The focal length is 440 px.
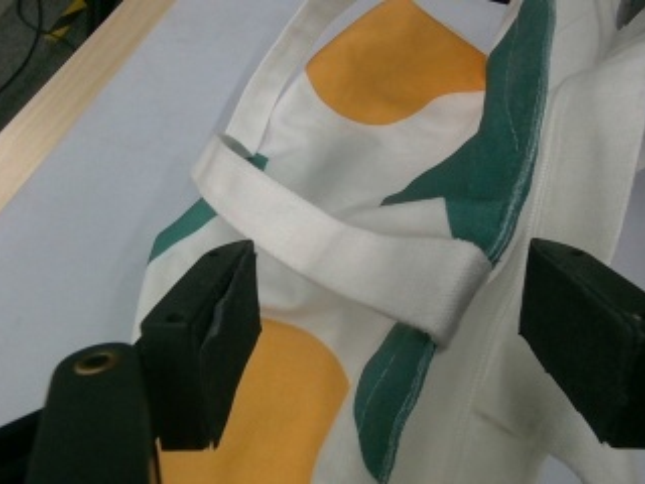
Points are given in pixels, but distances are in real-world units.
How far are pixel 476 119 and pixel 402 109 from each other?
0.186ft

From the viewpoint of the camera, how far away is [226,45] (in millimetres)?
383

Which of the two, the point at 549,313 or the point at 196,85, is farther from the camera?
the point at 196,85

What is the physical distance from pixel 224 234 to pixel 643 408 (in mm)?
194

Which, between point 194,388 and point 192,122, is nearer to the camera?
point 194,388

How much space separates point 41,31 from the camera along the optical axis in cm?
132.1

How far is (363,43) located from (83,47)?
0.267 metres

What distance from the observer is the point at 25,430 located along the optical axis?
63mm

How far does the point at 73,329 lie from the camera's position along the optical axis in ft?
0.919

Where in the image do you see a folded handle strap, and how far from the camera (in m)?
(345, 247), 0.133 m

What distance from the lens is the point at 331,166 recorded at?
0.987 feet

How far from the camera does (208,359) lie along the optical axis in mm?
74

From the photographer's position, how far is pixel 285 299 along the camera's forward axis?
220 mm

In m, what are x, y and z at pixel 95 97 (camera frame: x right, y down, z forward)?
(-0.183, -0.117, 0.365)

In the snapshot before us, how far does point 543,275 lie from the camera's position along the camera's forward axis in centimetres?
8.8

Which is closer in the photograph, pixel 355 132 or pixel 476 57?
pixel 355 132

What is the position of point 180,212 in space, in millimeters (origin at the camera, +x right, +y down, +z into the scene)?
(-99, -21, 314)

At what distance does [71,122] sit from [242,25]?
16.7cm
